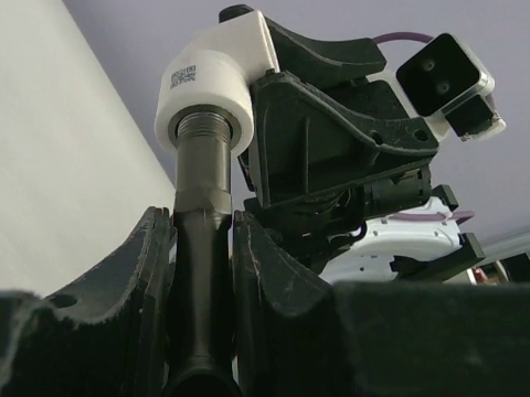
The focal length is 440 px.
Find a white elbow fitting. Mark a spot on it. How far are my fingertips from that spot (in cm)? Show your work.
Where the fingertips would meet: pixel (201, 217), depth ≈ 14.9 cm
White elbow fitting: pixel (228, 56), depth ≈ 17.1 cm
Ahead = object depth − fingertip depth = 17.1 − 14.9 = 2.2 cm
Right of the fingertips ≈ 1.0 cm
Down from the fingertips ≈ -6.1 cm
Total distance = √(ahead² + right² + down²) = √(2.2² + 1.0² + (-6.1)²) = 6.6 cm
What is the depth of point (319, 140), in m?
0.212
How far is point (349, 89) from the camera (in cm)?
26.1
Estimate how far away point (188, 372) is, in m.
0.100
